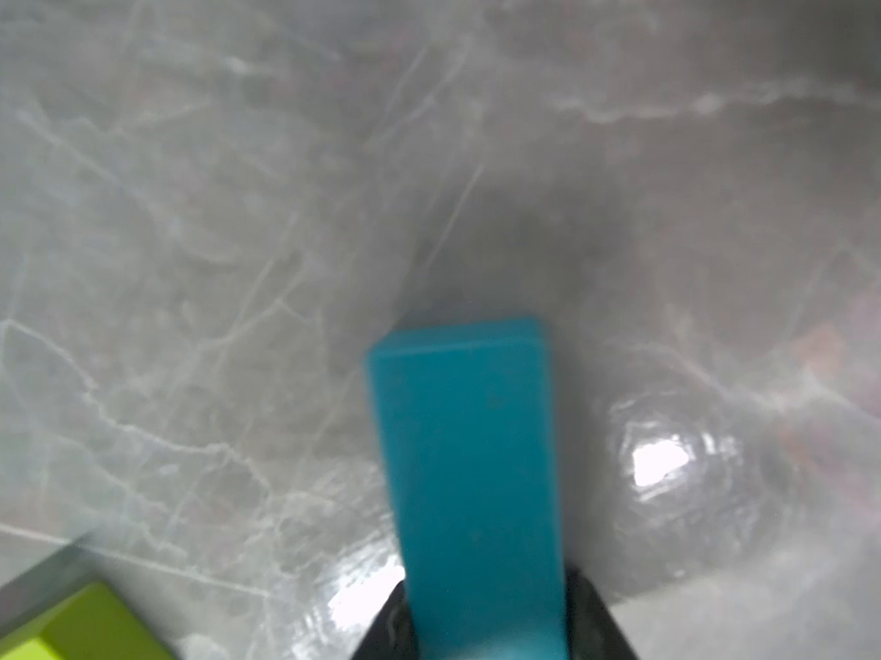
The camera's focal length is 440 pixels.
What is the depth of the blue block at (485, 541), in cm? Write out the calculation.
True span ≈ 2.8 cm
Edge pixels: (401, 548), (560, 535)
Span in pixels = sqrt((560 - 401)^2 + (548 - 535)^2) = 160 px
Depth = focal length * true span / span in pixels = 440 * 2.8 / 160 = 7.7 cm
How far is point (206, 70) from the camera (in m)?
0.072
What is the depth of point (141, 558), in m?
0.098
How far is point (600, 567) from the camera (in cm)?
9.2
